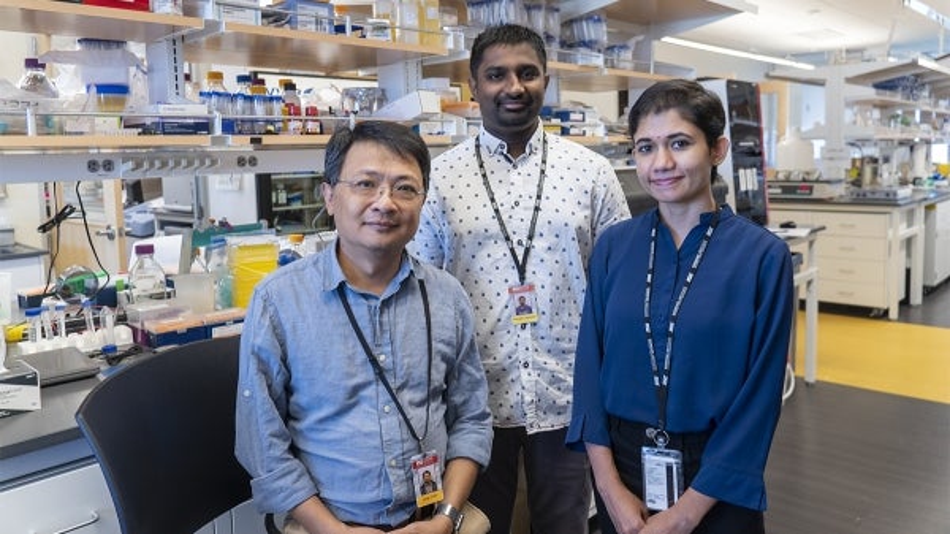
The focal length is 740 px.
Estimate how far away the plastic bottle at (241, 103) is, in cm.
199.7
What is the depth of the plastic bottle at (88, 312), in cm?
193.1
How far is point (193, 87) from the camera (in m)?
2.10
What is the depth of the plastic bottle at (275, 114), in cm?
206.2
